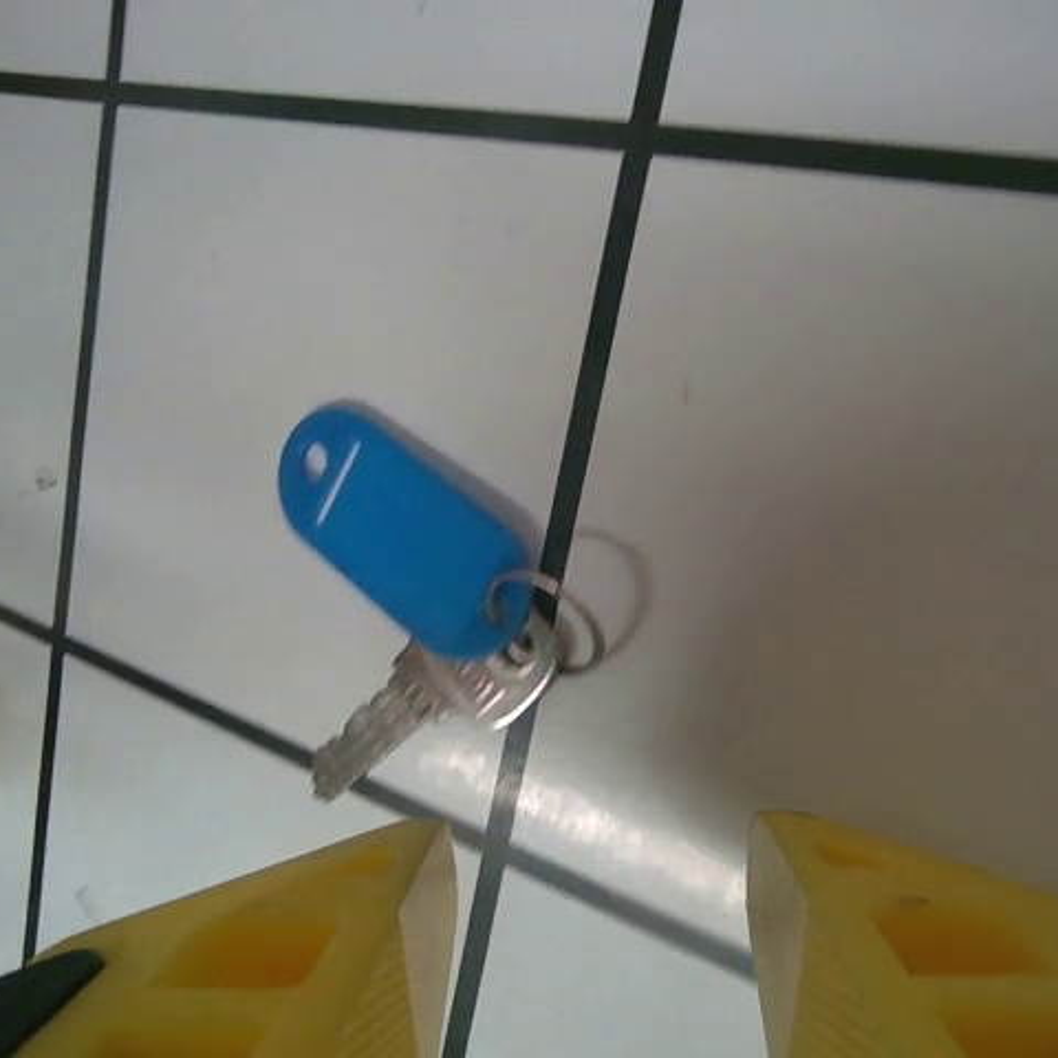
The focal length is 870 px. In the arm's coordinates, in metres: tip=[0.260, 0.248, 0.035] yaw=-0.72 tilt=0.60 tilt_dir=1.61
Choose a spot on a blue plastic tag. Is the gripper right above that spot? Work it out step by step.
Blue plastic tag: at (402, 523)
Going straight down, the gripper lands at: (678, 790)
Offset right in the picture ≈ -0.040 m
Offset up in the picture ≈ 0.035 m
Picture right, in the arm's axes = (cos(yaw), sin(yaw)) = (cos(-0.72), sin(-0.72)) = (0.752, -0.659)
Picture up, in the arm's axes = (-sin(yaw), cos(yaw)) = (0.659, 0.752)
Move = offset right × picture right + offset up × picture up = -0.040 × (0.752, -0.659) + 0.035 × (0.659, 0.752) = (-0.007, 0.053) m
Target = tip + move = (0.260, 0.248) + (-0.007, 0.053) = (0.253, 0.301) m
Length of the move = √((-0.007)² + 0.053²) = 0.053 m
Lined up (within 0.02 m)? 0.053 ≥ 0.02, so no
